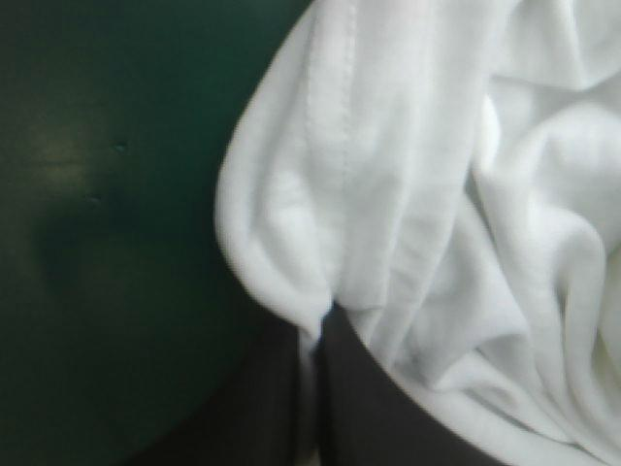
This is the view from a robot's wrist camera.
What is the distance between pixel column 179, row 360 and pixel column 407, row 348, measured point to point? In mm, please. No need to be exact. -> As the crow flies, pixel column 179, row 360 to pixel column 407, row 348 is 59 millimetres.
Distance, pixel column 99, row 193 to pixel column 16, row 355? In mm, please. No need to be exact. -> The 3D distance between pixel column 99, row 193 and pixel column 16, row 355 comes to 46 millimetres.
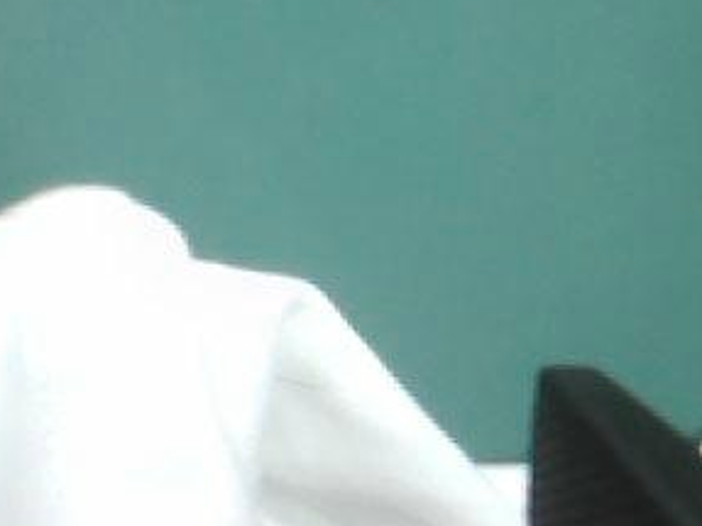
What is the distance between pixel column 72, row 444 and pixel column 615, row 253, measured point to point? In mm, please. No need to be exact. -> As the crow flies, pixel column 72, row 444 to pixel column 615, row 253 is 97 millimetres.
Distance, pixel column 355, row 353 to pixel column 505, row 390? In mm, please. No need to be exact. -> The 3D distance between pixel column 355, row 353 and pixel column 505, row 390 comes to 32 millimetres.
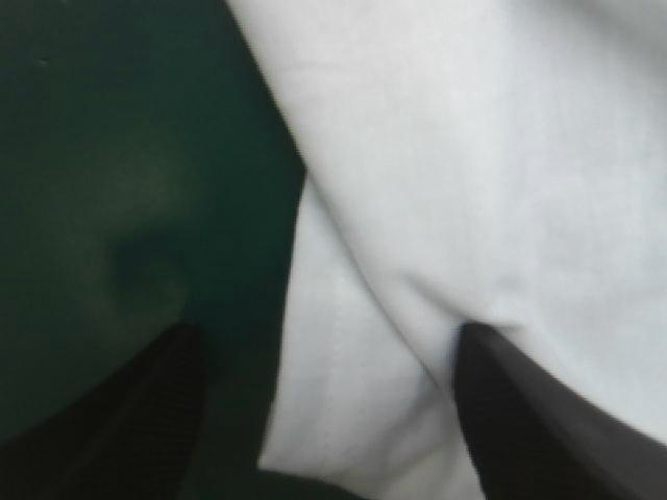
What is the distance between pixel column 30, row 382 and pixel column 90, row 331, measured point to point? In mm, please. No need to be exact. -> As the crow flies, pixel column 30, row 382 to pixel column 90, row 331 is 21 millimetres.
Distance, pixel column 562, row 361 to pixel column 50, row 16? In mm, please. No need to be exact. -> The 3D distance between pixel column 562, row 361 and pixel column 50, row 16 comes to 131 millimetres.
